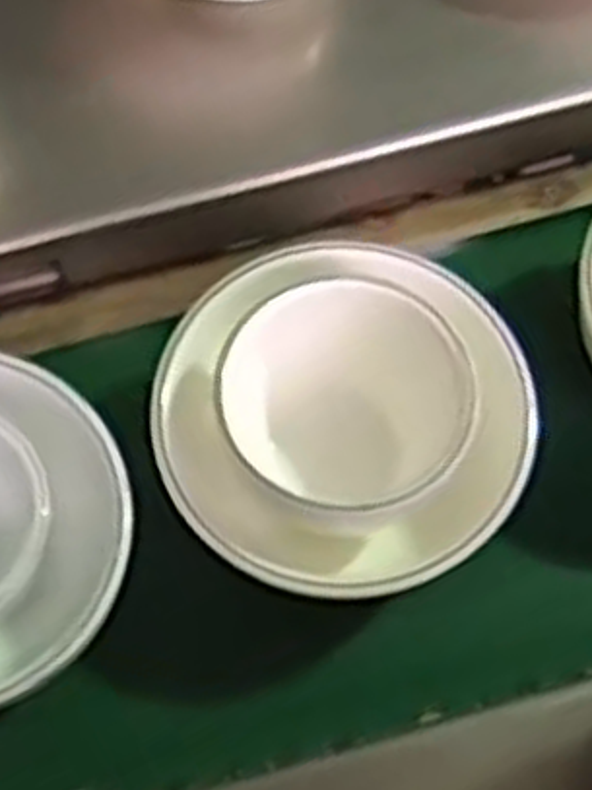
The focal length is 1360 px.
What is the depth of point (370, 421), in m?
0.426
